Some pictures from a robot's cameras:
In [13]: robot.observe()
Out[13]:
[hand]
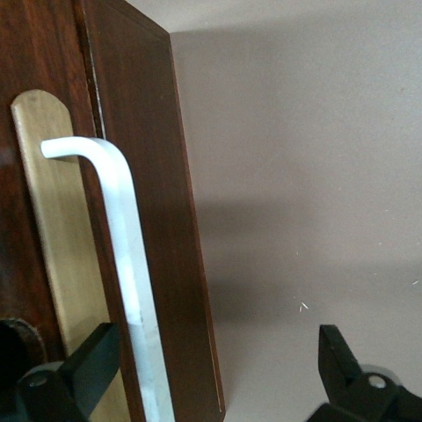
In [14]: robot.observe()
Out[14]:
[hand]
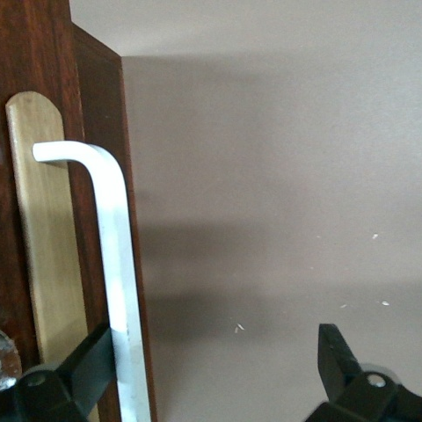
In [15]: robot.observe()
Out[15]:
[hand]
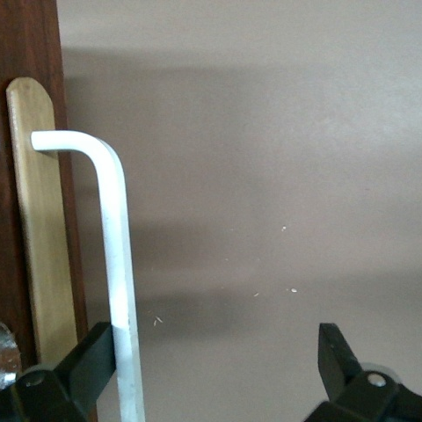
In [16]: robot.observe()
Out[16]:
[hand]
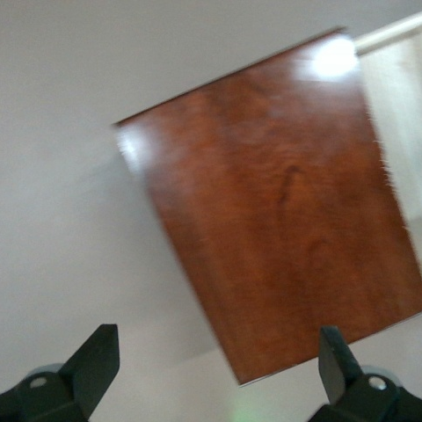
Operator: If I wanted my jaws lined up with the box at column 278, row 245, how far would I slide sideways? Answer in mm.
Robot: Close to 53 mm to the right.
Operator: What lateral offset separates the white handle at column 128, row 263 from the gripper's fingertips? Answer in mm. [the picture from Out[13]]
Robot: Roughly 35 mm to the left.
